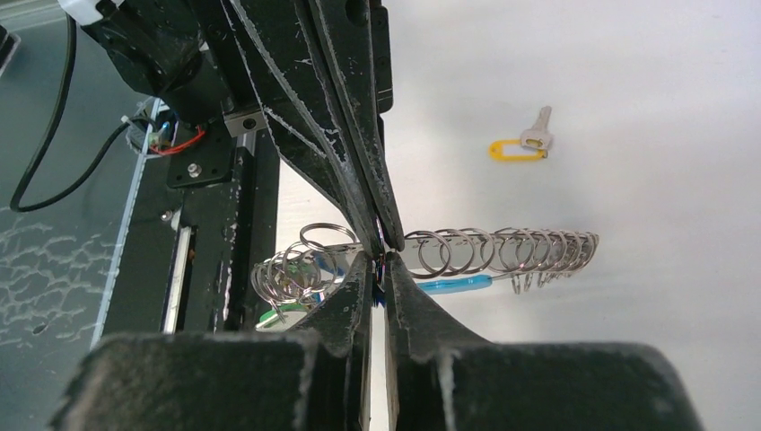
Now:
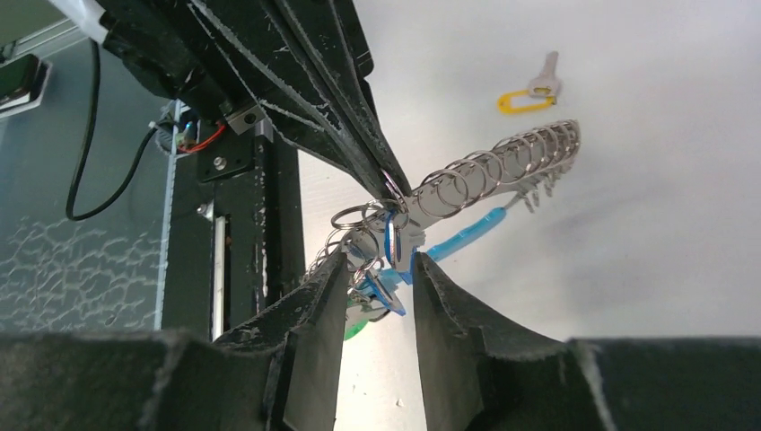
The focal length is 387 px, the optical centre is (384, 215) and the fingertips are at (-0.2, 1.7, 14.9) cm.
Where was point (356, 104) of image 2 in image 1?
[369, 139]
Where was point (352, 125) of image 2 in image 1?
[358, 160]
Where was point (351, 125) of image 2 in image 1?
[357, 159]
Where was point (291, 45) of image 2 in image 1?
[315, 59]
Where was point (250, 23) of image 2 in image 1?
[277, 25]
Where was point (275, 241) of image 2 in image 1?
[242, 260]
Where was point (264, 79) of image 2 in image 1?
[276, 87]
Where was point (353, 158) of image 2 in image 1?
[349, 195]
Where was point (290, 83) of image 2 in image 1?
[303, 98]
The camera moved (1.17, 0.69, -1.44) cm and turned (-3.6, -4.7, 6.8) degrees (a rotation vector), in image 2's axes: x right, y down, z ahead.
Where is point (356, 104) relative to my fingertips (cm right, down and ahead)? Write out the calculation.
Match in image 1: (369, 139)
Lens distortion: small
Corrected for the turn = (369, 139) rotated by (3.6, 4.7, -6.8) degrees = (390, 114)
Parallax in x = 390 − 356 = 34 px
Pixels from centre = 390 − 384 = 6 px
Depth = (focal length × move right − pixels from centre × move ahead) ÷ parallax = (387 × 1.17 − 6 × (-1.44)) ÷ 34 = (452.79 − (-8.64)) ÷ 34 = 461.43 ÷ 34 = 13.6 cm
Right of the camera = (x − centre x) × depth ÷ focal length = (356 − 384) × 13.6 ÷ 387 = -1.0 cm
Down from the camera = (y − centre y) × depth ÷ focal length = (104 − 215) × 13.6 ÷ 387 = -3.9 cm
From the fingertips = (right, down, depth) − fingertips = (-1.0, -3.9, 13.6) − (-0.2, 1.7, 14.9) = (-0.8, -5.6, -1.3) cm
Is that point where the fingertips would close? no
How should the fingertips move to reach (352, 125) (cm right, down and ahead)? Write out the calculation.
Match in image 1: (358, 160)
Lens distortion: small
Corrected for the turn = (358, 160) rotated by (3.6, 4.7, -6.8) degrees = (382, 137)
Parallax in x = 382 − 352 = 30 px
Pixels from centre = 382 − 384 = -2 px
Depth = (focal length × move right − pixels from centre × move ahead) ÷ parallax = (387 × 1.17 − (-2) × (-1.44)) ÷ 30 = (452.79 − 2.88) ÷ 30 = 449.91 ÷ 30 = 15.0 cm
Right of the camera = (x − centre x) × depth ÷ focal length = (352 − 384) × 15.0 ÷ 387 = -1.2 cm
Down from the camera = (y − centre y) × depth ÷ focal length = (125 − 215) × 15.0 ÷ 387 = -3.5 cm
From the fingertips = (right, down, depth) − fingertips = (-1.2, -3.5, 15.0) − (-0.2, 1.7, 14.9) = (-1.0, -5.2, 0.1) cm
Is that point where the fingertips would close? no
